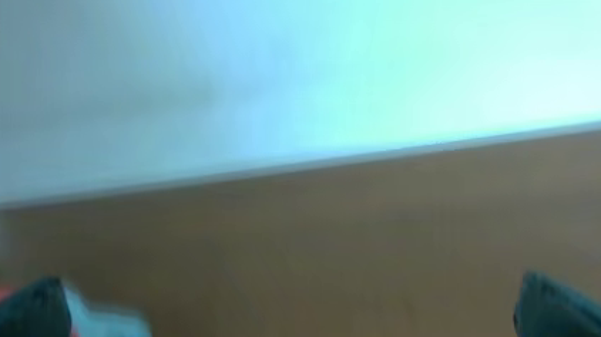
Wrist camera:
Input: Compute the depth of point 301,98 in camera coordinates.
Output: 57.4 cm
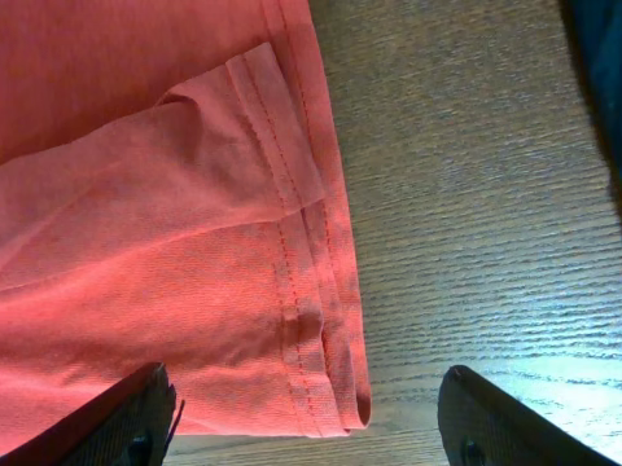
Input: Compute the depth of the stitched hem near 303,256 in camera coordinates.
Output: 14.7 cm
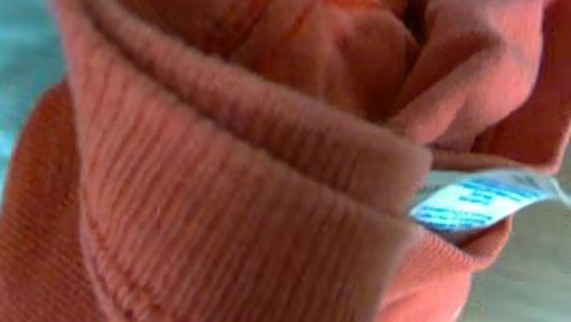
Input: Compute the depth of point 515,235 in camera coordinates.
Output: 26.0 cm
